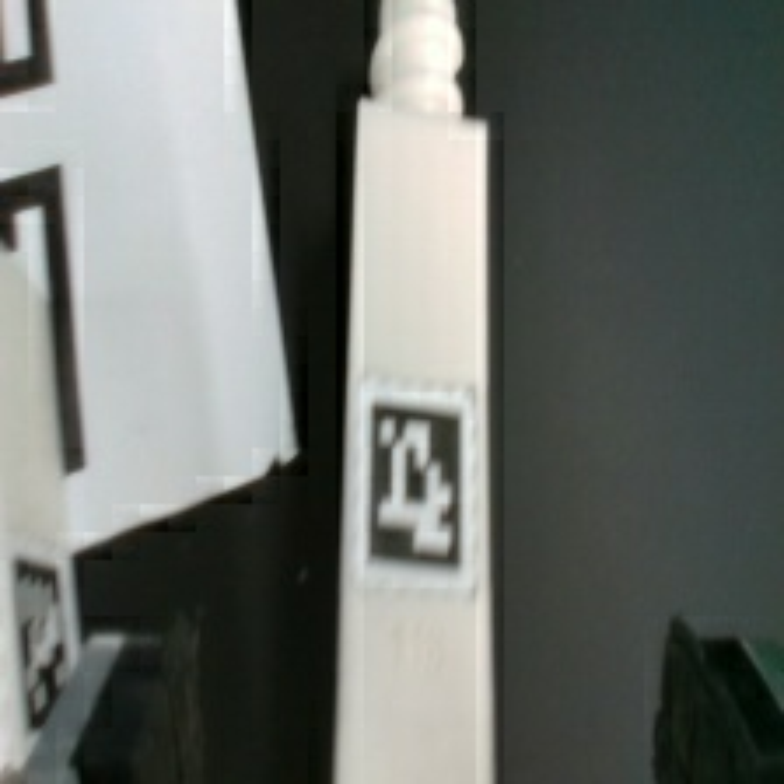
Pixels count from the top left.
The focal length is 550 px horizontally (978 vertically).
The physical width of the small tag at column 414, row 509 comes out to 0.9 inches.
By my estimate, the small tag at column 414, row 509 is 4.6 inches from the camera.
